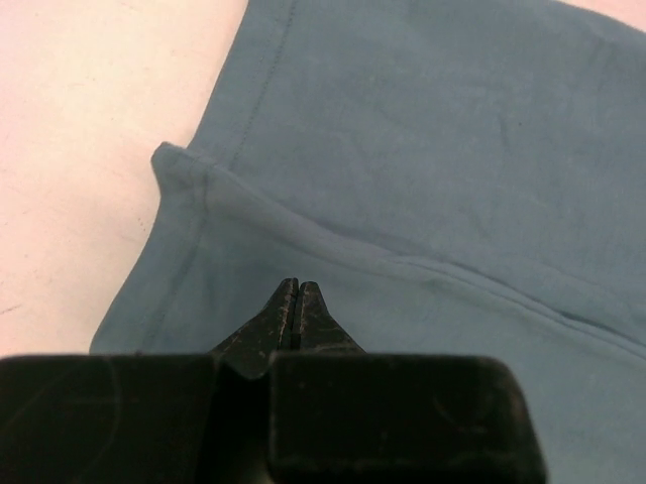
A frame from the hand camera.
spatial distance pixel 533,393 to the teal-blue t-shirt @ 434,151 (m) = 0.123
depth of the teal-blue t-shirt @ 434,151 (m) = 0.190
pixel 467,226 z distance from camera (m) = 0.187
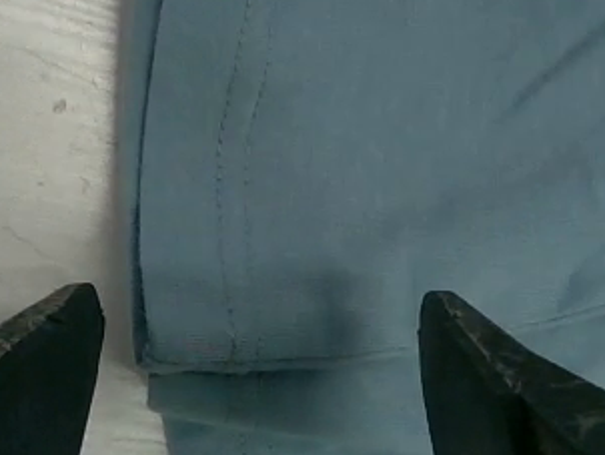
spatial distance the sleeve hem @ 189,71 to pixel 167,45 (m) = 0.007
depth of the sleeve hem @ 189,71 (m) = 0.165
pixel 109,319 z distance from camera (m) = 0.172
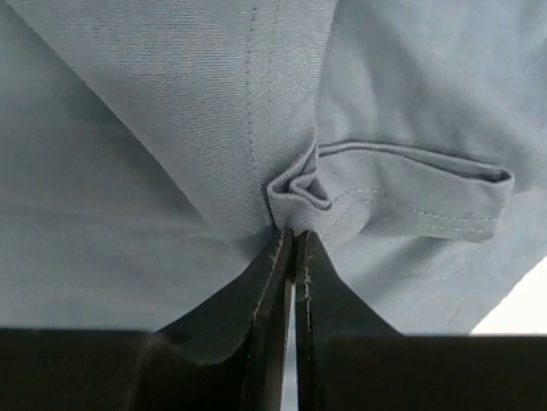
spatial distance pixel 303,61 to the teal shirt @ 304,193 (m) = 0.039
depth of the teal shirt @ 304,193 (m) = 0.155
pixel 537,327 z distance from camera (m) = 0.250
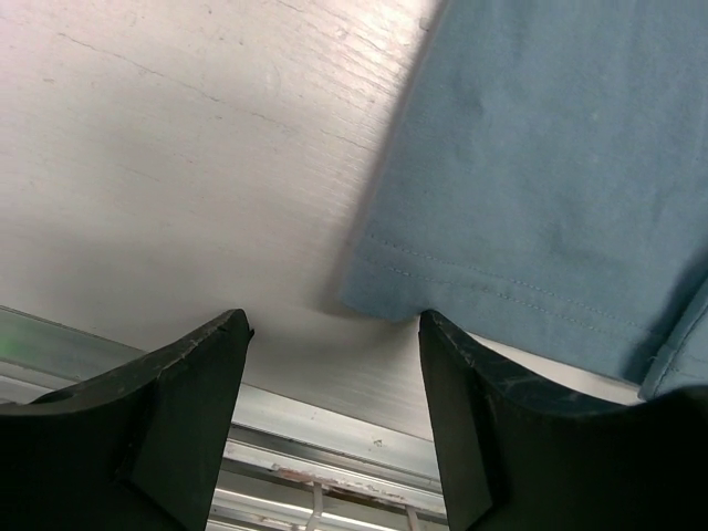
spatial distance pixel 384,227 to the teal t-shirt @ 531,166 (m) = 0.052
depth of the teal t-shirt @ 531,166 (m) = 0.141
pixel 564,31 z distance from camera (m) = 0.128
